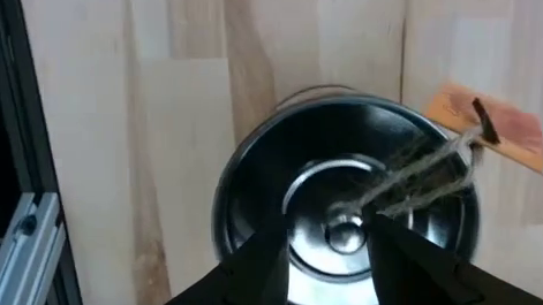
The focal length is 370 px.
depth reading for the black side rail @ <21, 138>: 19.4 centimetres
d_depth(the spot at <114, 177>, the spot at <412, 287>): 12.2 centimetres
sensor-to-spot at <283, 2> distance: 17.1 centimetres
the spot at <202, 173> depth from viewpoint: 19.0 centimetres
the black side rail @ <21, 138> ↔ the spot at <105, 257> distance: 7.3 centimetres
